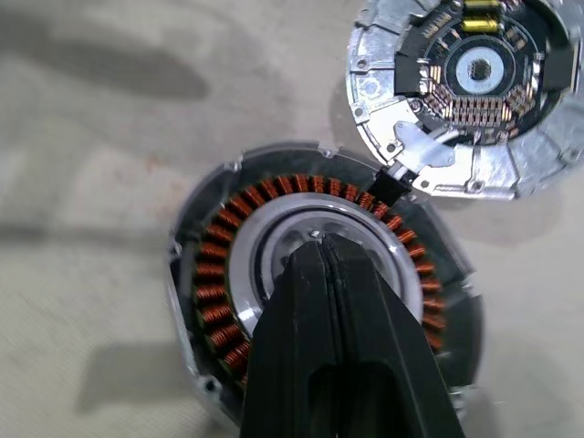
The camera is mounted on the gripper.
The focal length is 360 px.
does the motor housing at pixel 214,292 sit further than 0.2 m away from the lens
no
